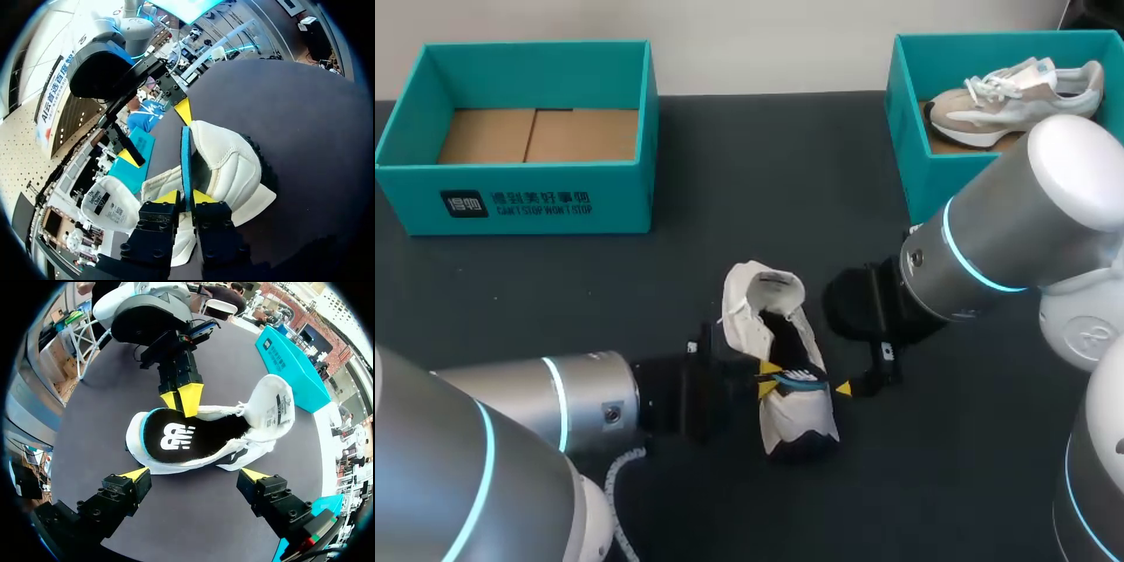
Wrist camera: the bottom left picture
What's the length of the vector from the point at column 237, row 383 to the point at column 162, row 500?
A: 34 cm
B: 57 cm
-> A
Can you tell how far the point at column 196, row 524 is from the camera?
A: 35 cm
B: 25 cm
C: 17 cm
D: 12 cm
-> C
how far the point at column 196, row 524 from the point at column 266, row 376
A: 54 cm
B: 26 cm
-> B
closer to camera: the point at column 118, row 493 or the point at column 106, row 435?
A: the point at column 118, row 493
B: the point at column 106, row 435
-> A
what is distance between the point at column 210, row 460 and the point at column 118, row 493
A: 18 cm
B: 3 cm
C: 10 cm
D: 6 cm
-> C
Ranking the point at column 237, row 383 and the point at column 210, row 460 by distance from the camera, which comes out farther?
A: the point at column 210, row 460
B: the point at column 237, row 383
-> B
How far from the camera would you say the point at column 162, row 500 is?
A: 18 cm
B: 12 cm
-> A
